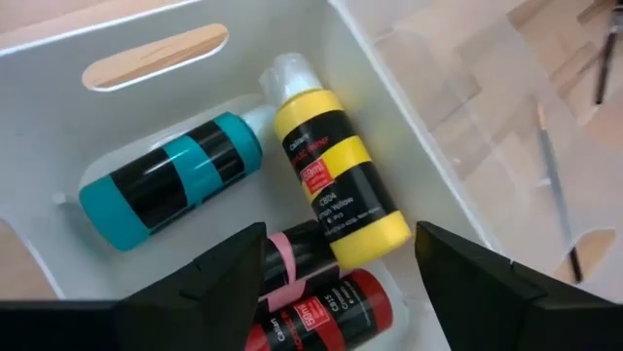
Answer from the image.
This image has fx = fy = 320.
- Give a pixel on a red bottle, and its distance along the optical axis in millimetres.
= (331, 312), 148 mm
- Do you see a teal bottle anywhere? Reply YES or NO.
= YES.
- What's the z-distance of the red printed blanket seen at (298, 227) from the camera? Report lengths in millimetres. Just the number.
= Not in the image.
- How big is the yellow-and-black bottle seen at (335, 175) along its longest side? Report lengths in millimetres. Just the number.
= 105
